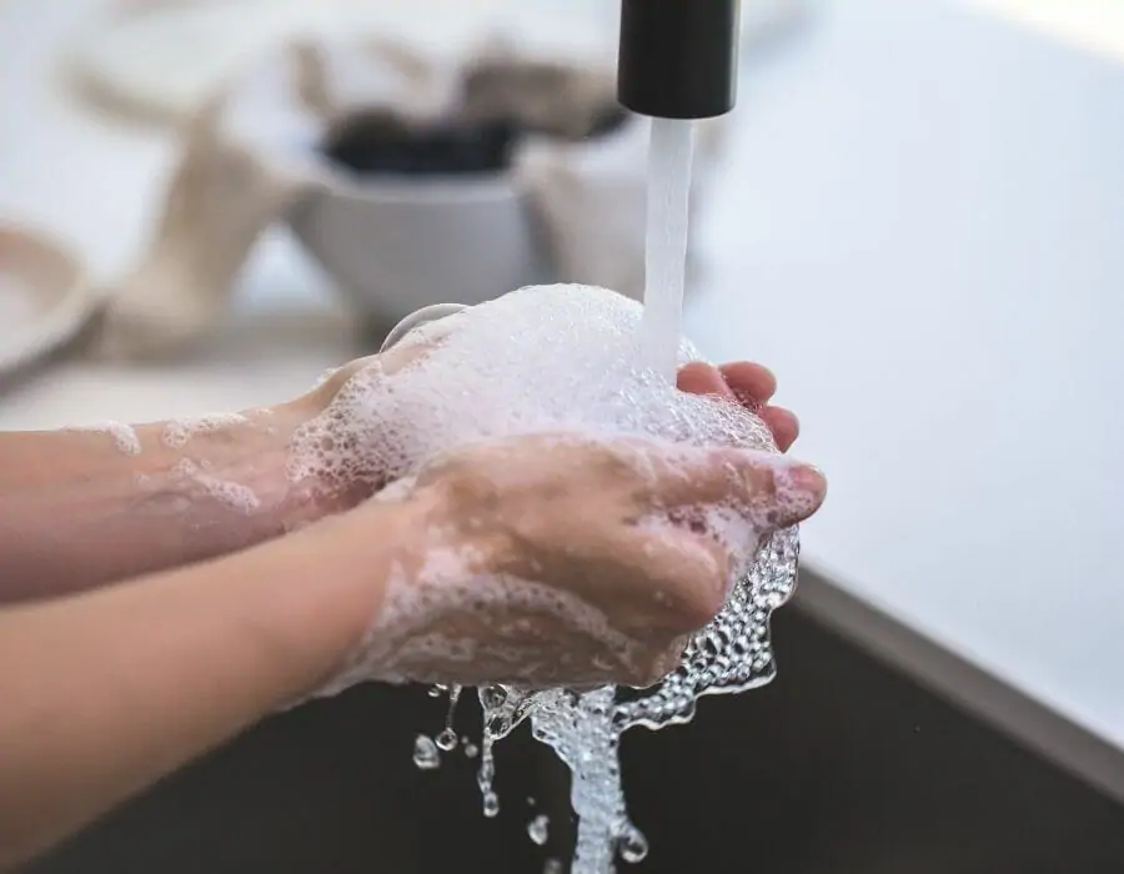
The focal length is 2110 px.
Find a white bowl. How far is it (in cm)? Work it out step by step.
Position in the image: (420, 240)
Edge pixels: (297, 237), (537, 242)
Apparent size = √((537 - 297)² + (242 - 237)²) = 240 px
Actual size ≈ 12.0 cm
Distance from the camera = focal length · actual size / apparent size = 2110 · 12.0 / 240 = 105.5 cm
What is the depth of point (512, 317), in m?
0.85
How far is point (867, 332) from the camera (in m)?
1.14
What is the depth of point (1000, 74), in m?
1.36
